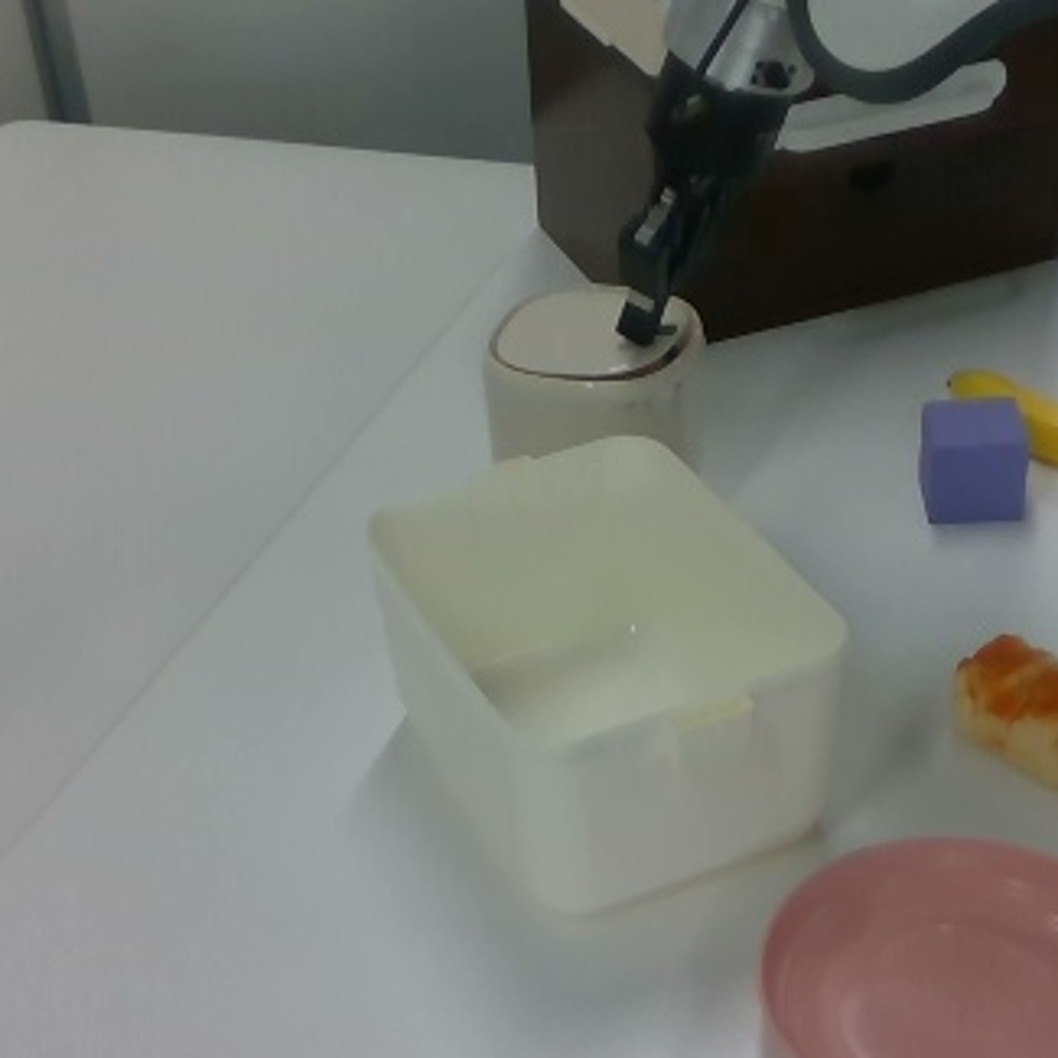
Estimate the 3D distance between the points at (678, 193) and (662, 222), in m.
0.019
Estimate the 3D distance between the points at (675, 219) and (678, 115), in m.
0.058
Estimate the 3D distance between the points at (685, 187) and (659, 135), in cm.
3.2
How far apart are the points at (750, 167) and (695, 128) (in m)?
0.040
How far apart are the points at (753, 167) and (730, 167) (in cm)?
1.5
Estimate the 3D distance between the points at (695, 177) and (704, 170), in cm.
0.7
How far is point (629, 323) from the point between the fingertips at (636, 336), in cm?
1.8
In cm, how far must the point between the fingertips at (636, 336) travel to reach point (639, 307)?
3.0
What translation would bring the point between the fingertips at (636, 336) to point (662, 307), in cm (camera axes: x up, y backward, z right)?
1.4, 2.4, 1.4
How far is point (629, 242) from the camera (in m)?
1.108
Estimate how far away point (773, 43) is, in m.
1.043
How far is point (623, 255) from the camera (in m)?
1.125
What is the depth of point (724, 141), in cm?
108.5
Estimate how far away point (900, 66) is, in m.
0.926
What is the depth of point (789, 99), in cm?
110.2
